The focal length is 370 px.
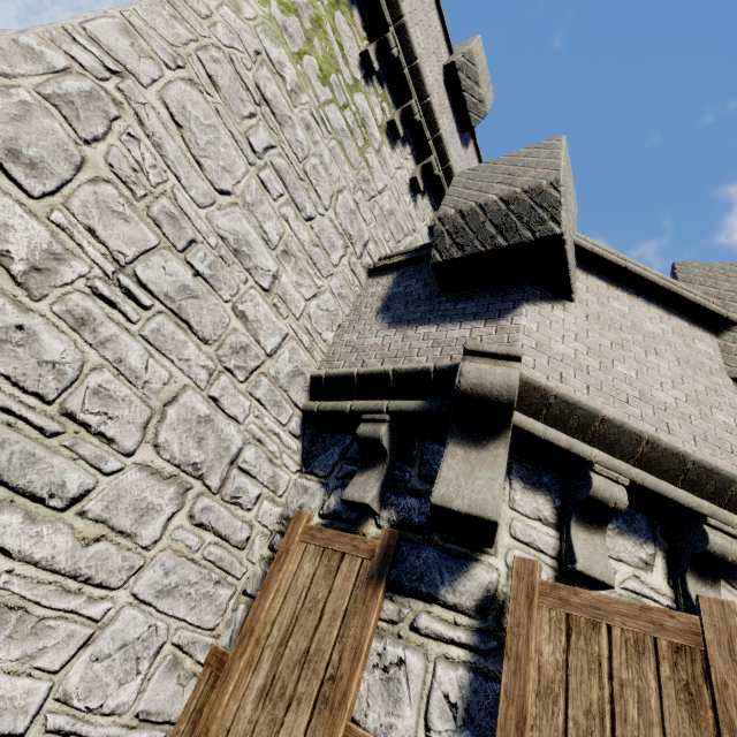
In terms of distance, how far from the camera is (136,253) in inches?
112

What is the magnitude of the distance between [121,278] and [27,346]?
758 mm

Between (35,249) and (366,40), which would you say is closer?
(35,249)

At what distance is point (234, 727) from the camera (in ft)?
8.74

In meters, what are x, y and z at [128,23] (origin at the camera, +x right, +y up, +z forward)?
(-1.97, 2.83, 3.03)

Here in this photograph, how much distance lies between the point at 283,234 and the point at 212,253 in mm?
1012

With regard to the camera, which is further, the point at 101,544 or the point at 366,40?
the point at 366,40

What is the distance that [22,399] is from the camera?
2.25 metres

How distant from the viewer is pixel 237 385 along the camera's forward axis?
3.53 m

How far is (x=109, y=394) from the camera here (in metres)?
2.63

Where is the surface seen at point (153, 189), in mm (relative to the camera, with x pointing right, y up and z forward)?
(-1736, 1447, 2979)

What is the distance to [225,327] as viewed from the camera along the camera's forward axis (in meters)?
3.45

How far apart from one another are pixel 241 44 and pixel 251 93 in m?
0.47

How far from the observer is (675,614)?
2016 mm

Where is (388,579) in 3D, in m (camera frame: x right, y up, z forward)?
(0.16, -1.65, 2.87)

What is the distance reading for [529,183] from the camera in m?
3.84

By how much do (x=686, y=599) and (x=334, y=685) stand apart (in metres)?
2.82

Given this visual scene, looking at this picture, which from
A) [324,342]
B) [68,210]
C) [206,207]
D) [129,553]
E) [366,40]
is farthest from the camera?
[366,40]

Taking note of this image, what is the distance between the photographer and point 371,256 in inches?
223

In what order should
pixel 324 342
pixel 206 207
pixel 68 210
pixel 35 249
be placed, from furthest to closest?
pixel 324 342, pixel 206 207, pixel 68 210, pixel 35 249

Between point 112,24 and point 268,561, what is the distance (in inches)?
187

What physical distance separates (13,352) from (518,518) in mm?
3707

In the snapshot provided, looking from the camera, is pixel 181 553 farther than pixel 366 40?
No
